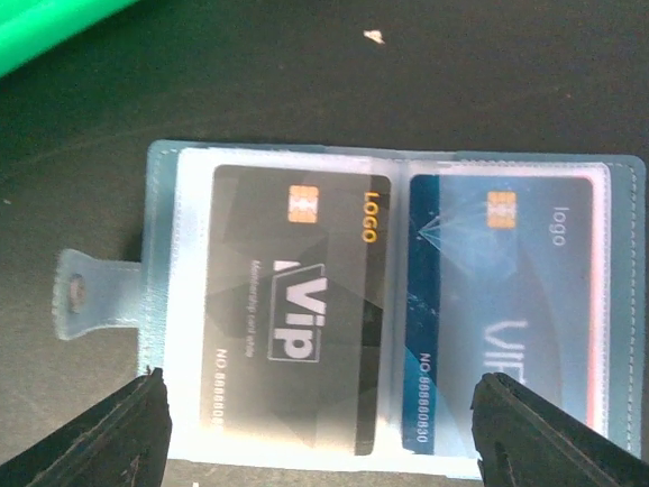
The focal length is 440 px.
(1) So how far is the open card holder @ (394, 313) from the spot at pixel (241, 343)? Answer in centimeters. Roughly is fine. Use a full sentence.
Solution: Measured in 3D, the distance from the open card holder @ (394, 313) to the spot at pixel (241, 343) is 5 cm.
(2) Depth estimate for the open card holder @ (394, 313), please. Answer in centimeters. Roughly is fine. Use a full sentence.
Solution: The open card holder @ (394, 313) lies at roughly 13 cm from the camera.
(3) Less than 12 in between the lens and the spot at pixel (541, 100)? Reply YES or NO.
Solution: YES.
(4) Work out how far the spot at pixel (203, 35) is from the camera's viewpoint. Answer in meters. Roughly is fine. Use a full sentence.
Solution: The spot at pixel (203, 35) sits 0.15 m from the camera.
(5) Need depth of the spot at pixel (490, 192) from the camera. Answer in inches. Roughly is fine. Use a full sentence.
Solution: Measured from the camera, the spot at pixel (490, 192) is 5 in away.
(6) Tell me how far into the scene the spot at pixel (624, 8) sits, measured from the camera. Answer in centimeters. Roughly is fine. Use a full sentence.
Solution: The spot at pixel (624, 8) is at a depth of 15 cm.
